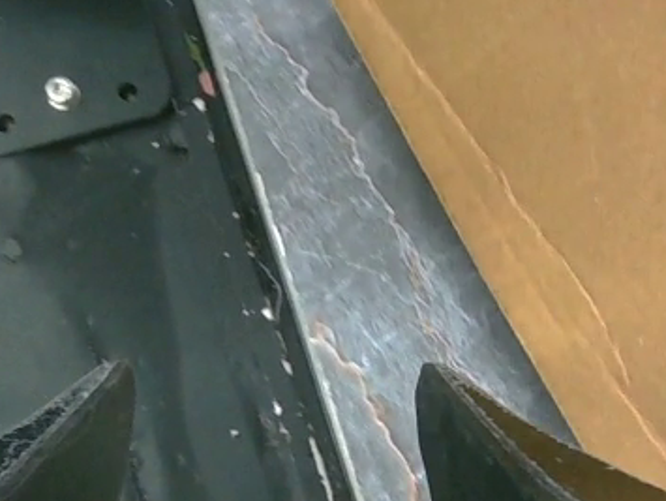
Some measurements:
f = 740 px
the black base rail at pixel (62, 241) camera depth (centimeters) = 23.4
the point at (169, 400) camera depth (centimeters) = 23.3
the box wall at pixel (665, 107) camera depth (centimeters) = 17.9
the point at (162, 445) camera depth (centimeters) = 23.0
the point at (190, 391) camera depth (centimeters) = 23.6
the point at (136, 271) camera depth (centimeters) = 23.8
